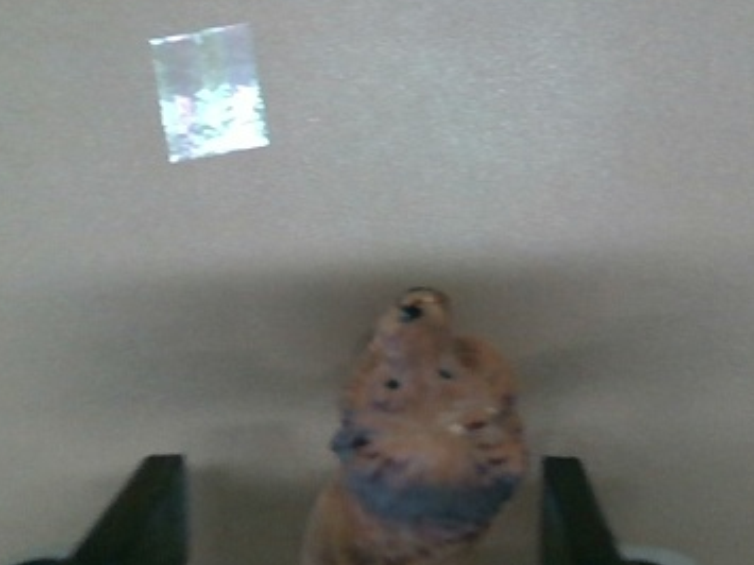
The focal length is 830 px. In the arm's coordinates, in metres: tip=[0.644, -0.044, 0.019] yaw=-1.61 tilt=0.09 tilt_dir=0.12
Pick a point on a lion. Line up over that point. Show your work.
Lion: at (413, 481)
Spot straight below the gripper: (362, 492)
Error right in the image ≈ 0.010 m
Error up in the image ≈ 0.013 m
Image right, in the arm's axes = (cos(yaw), sin(yaw)) = (cos(-1.61), sin(-1.61)) = (-0.039, -0.999)
Image up, in the arm's axes = (-sin(yaw), cos(yaw)) = (0.999, -0.039)
Move = error right · image right + error up · image up = 0.010 · (-0.039, -0.999) + 0.013 · (0.999, -0.039) = (0.013, -0.010) m
New position = tip + move = (0.644, -0.044) + (0.013, -0.010) = (0.657, -0.054) m
Length of the move = √(0.013² + (-0.010)²) = 0.016 m
Already lined up (within 0.02 m)? 0.016 < 0.02, so yes
